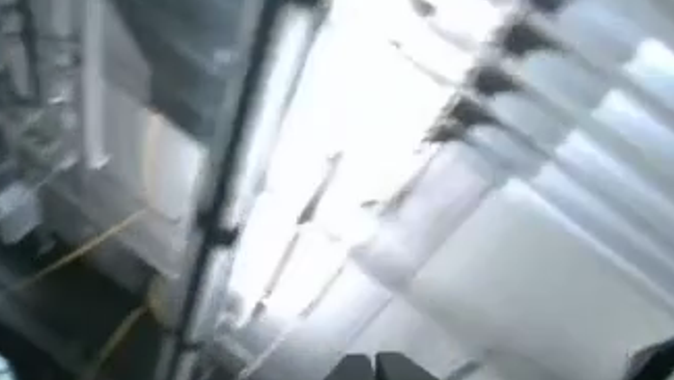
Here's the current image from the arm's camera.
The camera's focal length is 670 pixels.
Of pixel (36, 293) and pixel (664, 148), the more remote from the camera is pixel (36, 293).
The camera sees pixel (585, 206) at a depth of 1.98 m.
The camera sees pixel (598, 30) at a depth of 1.65 m.
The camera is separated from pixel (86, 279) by 3.91 m.
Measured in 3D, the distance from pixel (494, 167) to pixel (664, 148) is 0.48 m.
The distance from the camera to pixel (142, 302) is 3.97 m.
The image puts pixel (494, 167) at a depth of 2.06 m.
